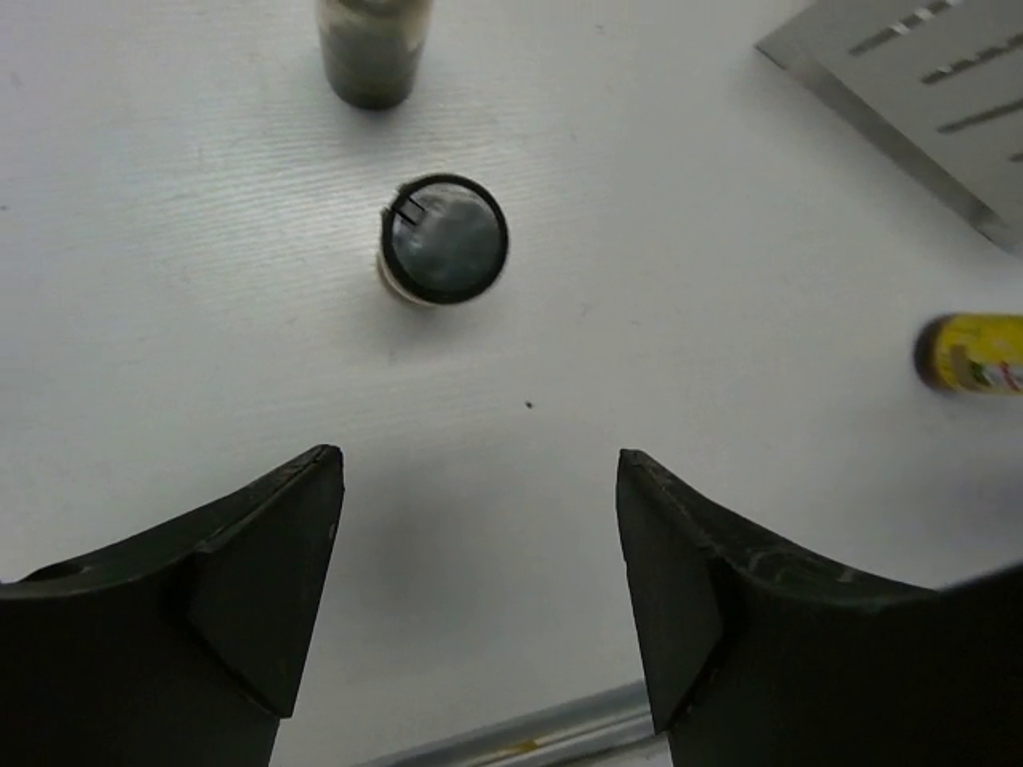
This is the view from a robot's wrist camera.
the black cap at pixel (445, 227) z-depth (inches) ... 7.7
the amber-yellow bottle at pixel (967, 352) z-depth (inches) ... 13.0
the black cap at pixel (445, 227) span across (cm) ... 3.9
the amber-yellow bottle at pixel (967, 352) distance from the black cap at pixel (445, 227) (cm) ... 29.9
